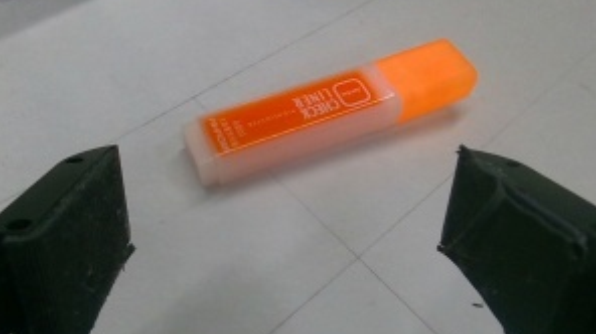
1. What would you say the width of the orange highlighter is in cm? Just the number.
2.5
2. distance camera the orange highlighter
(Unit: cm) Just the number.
15.2
